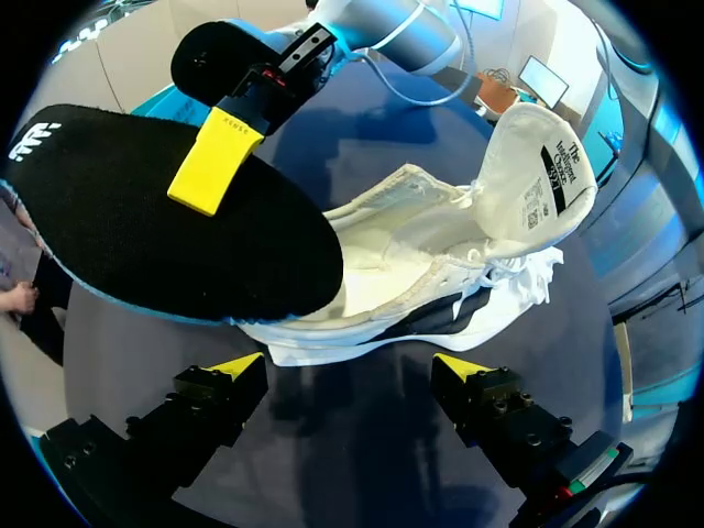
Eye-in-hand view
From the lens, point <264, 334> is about 0.120 m away.
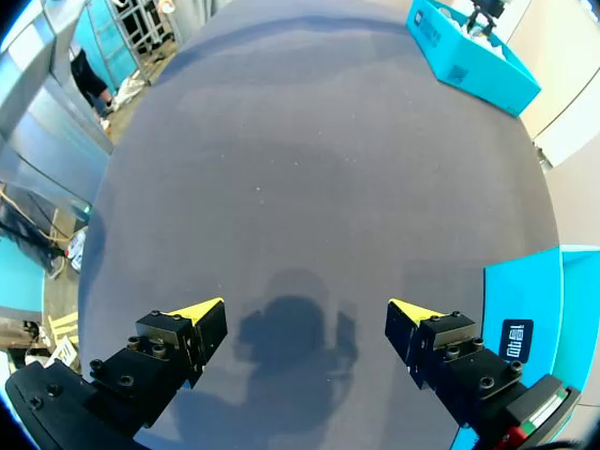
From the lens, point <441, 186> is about 0.282 m away.
